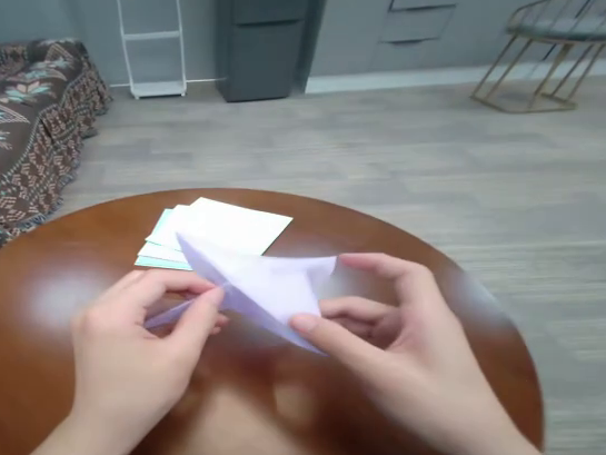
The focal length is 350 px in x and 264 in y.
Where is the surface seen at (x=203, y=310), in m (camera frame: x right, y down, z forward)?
(-0.053, 0.062, 0.190)

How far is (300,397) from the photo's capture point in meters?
0.333

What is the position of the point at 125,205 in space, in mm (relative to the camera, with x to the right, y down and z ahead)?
(-262, -54, 506)

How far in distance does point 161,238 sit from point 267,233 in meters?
0.141

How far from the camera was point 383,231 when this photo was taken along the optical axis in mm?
534

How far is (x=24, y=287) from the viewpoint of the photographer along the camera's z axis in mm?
326

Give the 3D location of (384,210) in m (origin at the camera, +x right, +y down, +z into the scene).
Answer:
(0.408, -0.101, 2.193)

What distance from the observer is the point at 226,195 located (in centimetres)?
57.3

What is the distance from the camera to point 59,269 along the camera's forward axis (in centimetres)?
36.4

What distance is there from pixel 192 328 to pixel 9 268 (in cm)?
34.6

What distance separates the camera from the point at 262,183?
202.9cm

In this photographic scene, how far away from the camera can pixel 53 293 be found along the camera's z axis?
326 mm

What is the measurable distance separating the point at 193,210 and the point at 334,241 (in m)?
0.204

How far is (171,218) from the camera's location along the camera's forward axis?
48.6cm

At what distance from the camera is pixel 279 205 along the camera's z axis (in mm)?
561
